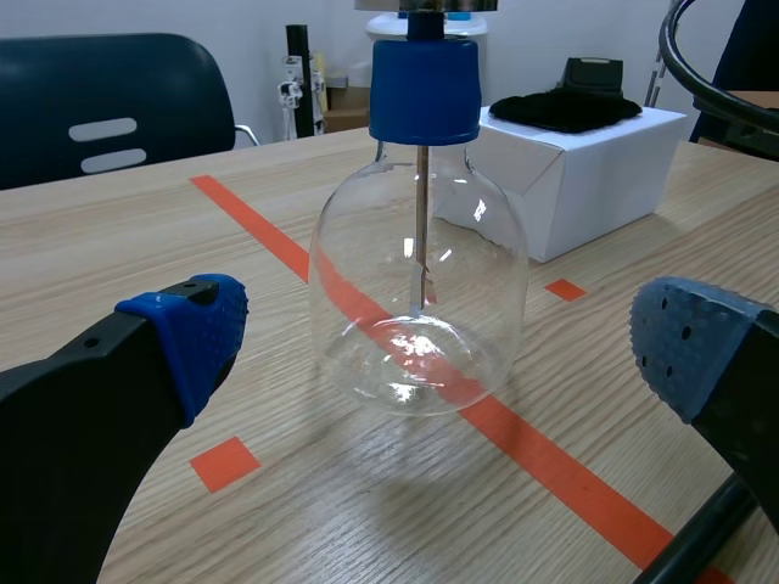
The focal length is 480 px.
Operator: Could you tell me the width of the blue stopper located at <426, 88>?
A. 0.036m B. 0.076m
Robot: A.
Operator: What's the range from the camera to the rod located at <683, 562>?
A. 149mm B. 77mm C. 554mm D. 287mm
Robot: A.
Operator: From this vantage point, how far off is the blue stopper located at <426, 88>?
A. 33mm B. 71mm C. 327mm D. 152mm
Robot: D.
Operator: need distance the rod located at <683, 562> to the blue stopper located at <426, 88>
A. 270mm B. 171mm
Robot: B.
